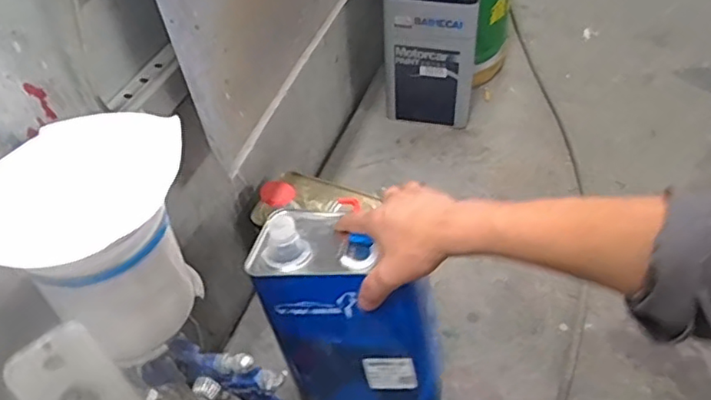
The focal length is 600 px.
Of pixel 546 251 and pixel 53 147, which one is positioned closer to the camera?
pixel 53 147

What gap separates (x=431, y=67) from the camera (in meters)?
1.110

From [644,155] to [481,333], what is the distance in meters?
0.578

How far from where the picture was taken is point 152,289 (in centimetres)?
41.9

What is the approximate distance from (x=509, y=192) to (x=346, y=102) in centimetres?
38.0

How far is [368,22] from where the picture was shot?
1.171 metres

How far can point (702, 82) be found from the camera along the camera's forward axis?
1.256m

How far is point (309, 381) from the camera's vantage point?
0.812 metres

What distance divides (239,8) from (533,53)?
0.933m

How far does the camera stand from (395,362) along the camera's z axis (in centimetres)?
64.5

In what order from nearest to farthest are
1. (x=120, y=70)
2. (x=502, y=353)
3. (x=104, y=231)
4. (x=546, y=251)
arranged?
(x=104, y=231), (x=546, y=251), (x=120, y=70), (x=502, y=353)

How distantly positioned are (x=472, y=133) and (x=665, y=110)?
1.362 feet

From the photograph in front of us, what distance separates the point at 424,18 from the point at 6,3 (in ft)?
2.377

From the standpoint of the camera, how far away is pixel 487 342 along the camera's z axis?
2.874 feet

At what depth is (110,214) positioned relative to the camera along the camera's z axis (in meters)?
0.370

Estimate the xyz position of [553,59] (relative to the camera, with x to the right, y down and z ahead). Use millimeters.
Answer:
(474, -337, 1372)

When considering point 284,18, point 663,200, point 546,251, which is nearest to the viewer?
point 663,200

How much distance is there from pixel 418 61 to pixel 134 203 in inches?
32.26

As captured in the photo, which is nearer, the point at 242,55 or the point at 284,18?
the point at 242,55

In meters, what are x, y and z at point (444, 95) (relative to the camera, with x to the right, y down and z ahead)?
(0.177, -0.205, 1.147)

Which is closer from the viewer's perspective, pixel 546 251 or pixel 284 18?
pixel 546 251

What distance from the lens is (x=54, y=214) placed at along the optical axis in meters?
0.366

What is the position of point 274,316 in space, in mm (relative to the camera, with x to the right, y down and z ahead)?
(-81, 120, 633)
